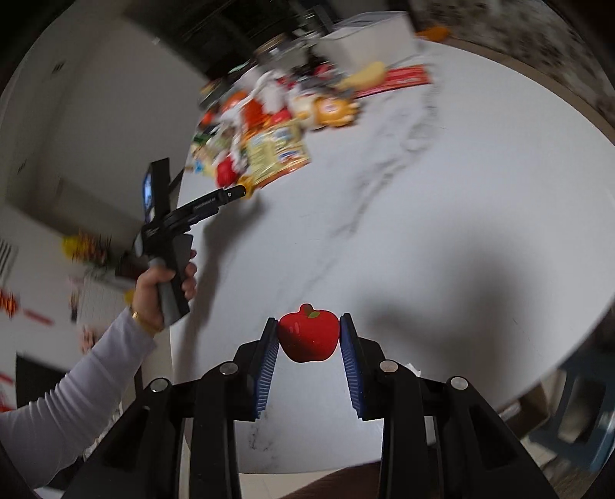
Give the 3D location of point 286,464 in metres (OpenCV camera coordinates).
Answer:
(-0.024, 0.202, 0.178)

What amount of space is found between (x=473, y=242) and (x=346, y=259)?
12.1 centimetres

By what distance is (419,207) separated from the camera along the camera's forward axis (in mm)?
202

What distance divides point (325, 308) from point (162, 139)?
3167 millimetres

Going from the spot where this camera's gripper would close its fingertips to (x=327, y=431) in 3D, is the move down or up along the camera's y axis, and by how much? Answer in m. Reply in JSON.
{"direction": "down", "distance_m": 0.111}

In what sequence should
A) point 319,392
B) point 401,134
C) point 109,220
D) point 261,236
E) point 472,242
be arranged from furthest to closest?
1. point 109,220
2. point 261,236
3. point 401,134
4. point 319,392
5. point 472,242

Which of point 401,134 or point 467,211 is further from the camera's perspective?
point 401,134

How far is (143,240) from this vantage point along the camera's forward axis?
0.799ft

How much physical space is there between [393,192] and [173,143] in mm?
3141

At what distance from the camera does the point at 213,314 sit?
309 millimetres

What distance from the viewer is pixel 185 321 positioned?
346 millimetres

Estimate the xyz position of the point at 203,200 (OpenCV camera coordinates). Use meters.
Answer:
(-0.130, -0.081, 0.259)

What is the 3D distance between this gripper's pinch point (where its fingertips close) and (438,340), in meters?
0.103

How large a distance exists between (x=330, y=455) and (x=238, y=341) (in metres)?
0.168

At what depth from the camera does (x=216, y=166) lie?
0.398m

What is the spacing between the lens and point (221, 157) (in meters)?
0.398

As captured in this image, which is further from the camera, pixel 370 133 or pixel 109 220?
pixel 109 220

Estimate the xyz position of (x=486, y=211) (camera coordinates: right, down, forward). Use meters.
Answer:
(0.156, -0.049, 0.163)

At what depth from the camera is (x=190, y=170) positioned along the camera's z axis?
626 mm

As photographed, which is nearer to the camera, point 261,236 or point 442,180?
point 442,180

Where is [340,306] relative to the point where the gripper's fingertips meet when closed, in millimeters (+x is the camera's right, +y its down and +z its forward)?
(26, 0, 84)

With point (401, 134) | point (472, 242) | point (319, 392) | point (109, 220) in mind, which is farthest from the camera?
point (109, 220)

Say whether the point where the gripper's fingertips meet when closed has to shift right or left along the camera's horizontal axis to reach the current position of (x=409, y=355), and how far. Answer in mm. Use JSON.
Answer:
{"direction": "right", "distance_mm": 77}

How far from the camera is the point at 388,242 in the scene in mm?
209

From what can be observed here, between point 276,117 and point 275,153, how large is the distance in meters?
0.089

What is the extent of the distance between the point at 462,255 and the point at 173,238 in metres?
0.319

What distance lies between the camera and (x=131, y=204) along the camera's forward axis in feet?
8.599
